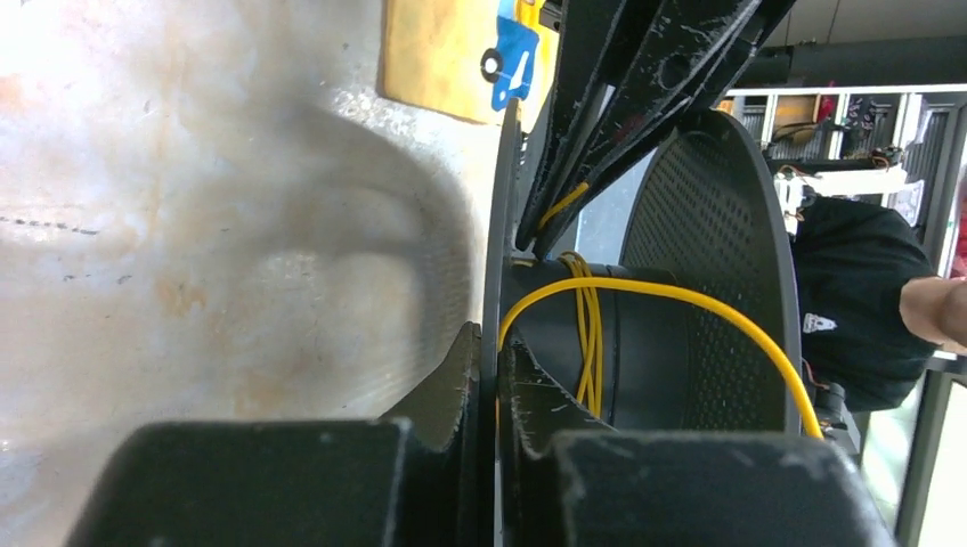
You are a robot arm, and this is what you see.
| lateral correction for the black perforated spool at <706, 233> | right |
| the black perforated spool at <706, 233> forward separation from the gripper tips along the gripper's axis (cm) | 3.6 |
